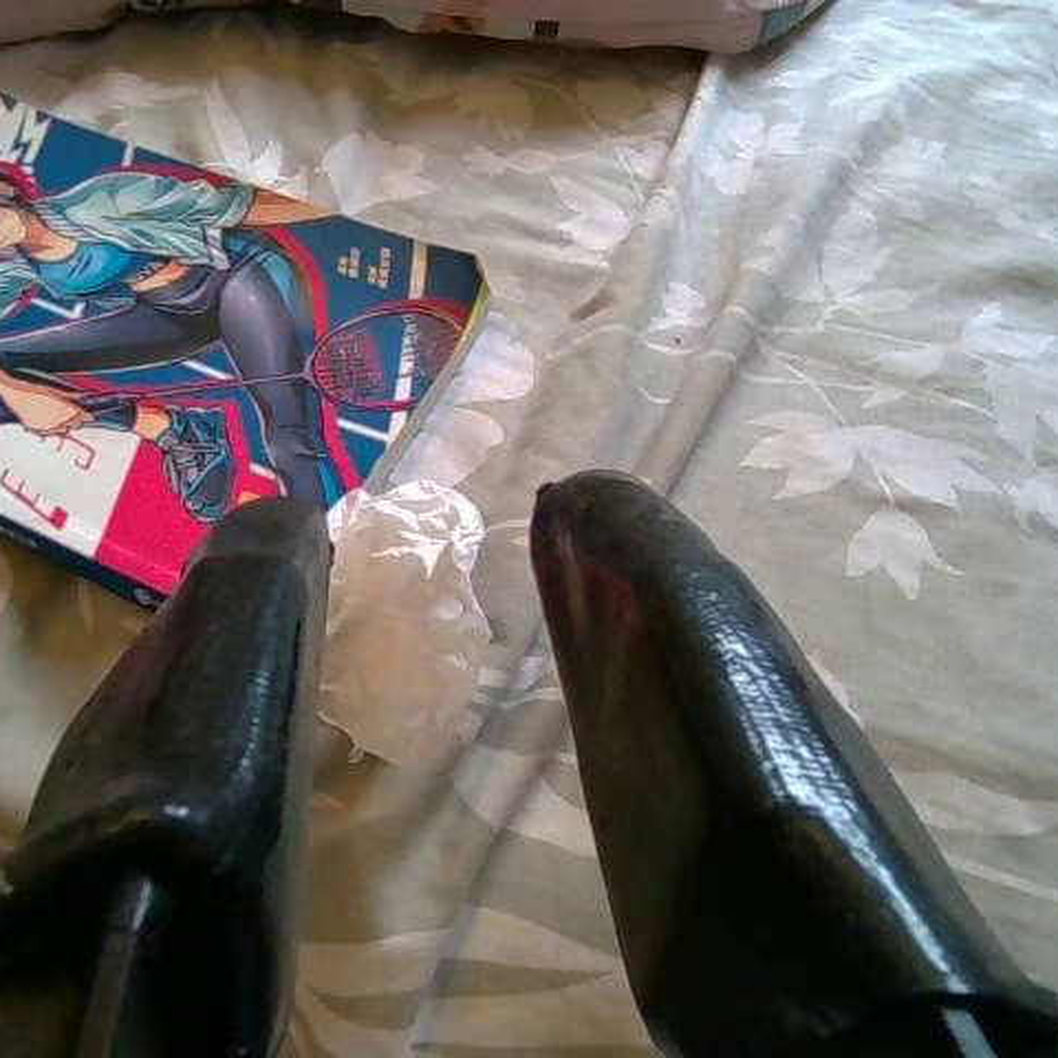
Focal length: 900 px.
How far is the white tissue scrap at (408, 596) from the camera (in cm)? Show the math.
Physical size ≈ 7.1 cm
Edge pixels: (401, 763), (414, 481)
Size in pixels = √((414 - 401)² + (763 - 481)²) = 282 px
Depth = focal length · physical size / size in pixels = 900 · 7.1 / 282 = 22.7 cm
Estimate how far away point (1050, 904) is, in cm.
21.1
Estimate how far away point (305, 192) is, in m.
0.341
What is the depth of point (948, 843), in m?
0.217
